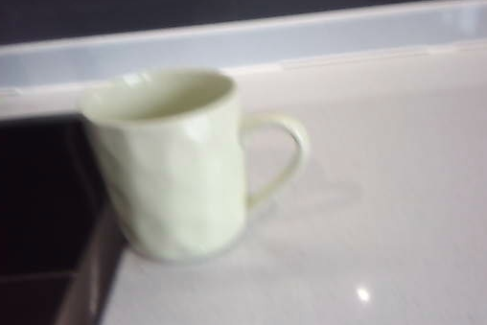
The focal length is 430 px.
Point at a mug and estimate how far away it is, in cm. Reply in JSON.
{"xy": [166, 130], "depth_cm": 21.4}
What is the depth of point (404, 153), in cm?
35.1
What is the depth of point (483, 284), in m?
0.23
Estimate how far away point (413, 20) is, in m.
0.56
